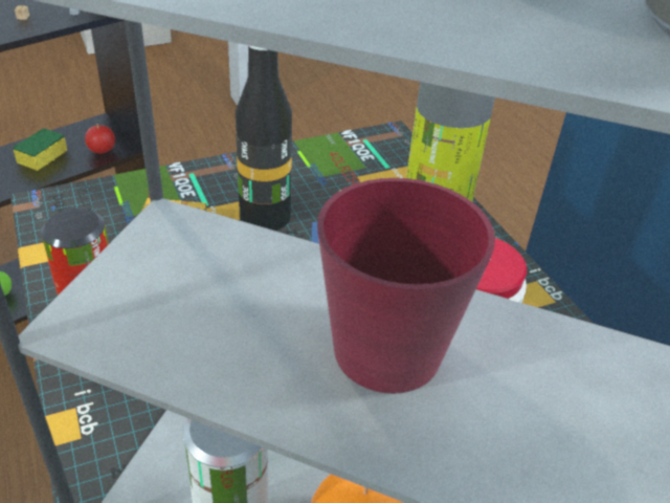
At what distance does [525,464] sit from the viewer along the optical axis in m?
0.355

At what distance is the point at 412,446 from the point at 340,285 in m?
0.090

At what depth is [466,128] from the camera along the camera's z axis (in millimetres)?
725

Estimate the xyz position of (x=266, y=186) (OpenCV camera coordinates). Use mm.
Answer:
(-74, -71, 780)

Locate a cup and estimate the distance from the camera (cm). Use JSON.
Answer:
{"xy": [403, 249], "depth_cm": 40.0}

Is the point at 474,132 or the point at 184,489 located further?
the point at 474,132

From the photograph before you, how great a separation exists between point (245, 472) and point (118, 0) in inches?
12.05

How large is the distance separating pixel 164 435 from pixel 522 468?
0.344m

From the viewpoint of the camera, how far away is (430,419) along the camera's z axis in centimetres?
37.2

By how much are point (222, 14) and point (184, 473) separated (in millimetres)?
440

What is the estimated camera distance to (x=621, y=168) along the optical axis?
108.6cm

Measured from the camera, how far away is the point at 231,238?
0.473 metres

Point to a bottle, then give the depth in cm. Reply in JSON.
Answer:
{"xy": [264, 144], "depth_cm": 74.6}

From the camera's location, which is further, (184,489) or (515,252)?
(515,252)

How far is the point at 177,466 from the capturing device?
58.0cm

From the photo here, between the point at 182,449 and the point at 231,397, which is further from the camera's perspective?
the point at 182,449

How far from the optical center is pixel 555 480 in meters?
0.350

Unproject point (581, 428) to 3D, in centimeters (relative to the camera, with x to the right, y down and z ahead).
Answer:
(12.4, 8.9, 37.4)

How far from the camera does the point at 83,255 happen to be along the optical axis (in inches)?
23.53
